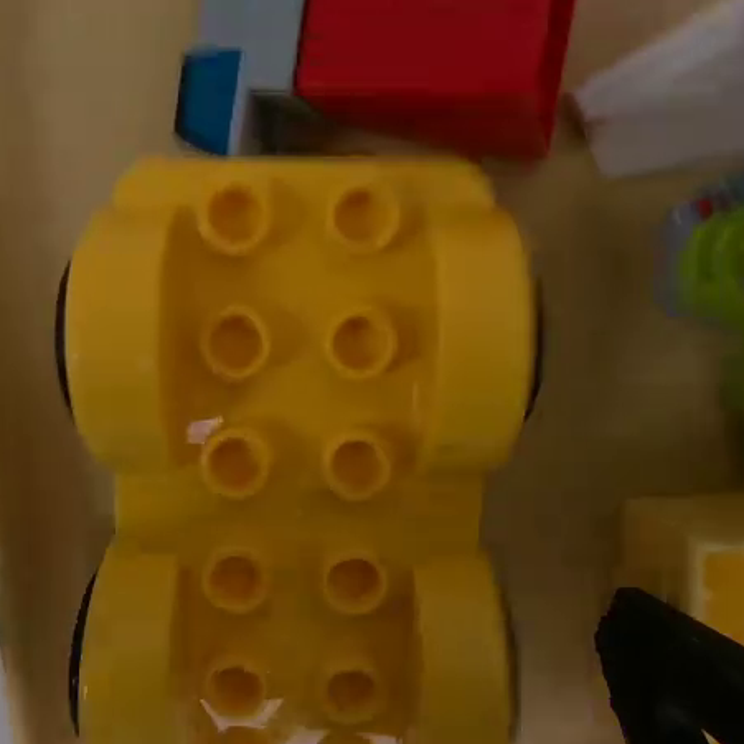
(1) Measuring in pixels up from the bottom edge of the photo, is the yellow block at pixel <733, 563> at a greater height than the red block at pixel <437, 61>?
Solution: No
(2) Is it true or false that the yellow block at pixel <733, 563> lies on the side of the red block at pixel <437, 61> opposite the left?
Solution: True
(3) Going by the picture, should the yellow block at pixel <733, 563> be shifted right or left to make it more off-centre?
Solution: Right
